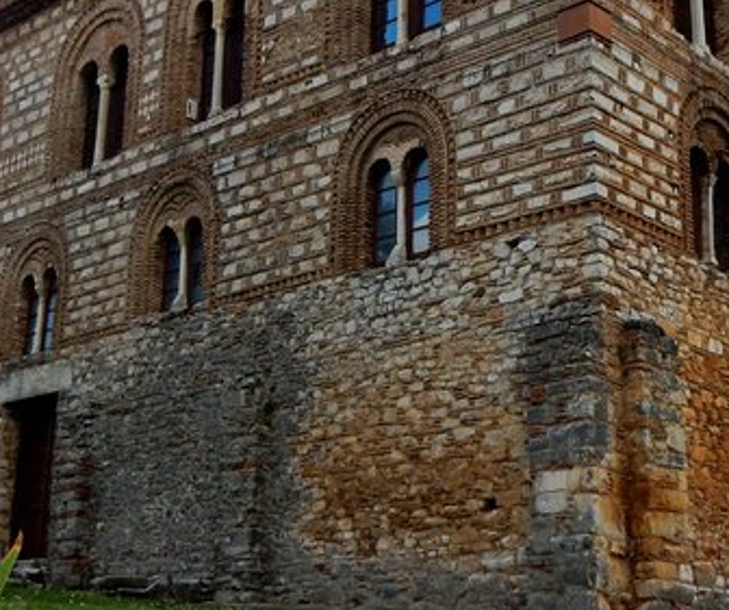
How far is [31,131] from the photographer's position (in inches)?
751

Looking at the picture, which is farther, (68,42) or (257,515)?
(68,42)

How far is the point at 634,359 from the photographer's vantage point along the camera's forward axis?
1143cm

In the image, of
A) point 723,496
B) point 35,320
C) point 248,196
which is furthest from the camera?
point 35,320

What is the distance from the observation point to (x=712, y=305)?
12.9 metres

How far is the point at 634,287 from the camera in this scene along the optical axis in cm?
1189

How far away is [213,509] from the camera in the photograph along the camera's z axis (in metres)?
14.5

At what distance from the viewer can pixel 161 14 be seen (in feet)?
57.2

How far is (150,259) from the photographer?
16.5m

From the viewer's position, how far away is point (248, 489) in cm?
1408

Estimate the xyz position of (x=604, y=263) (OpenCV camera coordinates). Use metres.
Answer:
(2.18, -0.38, 11.53)

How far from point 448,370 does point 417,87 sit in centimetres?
315

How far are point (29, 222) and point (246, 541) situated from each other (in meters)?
6.93

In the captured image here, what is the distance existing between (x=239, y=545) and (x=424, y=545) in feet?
8.43

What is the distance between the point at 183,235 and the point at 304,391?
10.8ft

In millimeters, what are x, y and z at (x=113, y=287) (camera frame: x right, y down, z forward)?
(-3263, -241, 16863)

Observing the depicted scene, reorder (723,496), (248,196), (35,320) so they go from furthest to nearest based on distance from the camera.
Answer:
(35,320) > (248,196) > (723,496)

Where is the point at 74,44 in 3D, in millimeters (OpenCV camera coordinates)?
(-4270, -3850, 18816)

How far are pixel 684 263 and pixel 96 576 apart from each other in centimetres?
799

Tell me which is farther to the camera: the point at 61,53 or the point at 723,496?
the point at 61,53

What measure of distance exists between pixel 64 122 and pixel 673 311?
1003 cm

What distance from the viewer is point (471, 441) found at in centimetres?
1211

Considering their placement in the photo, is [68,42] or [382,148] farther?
[68,42]
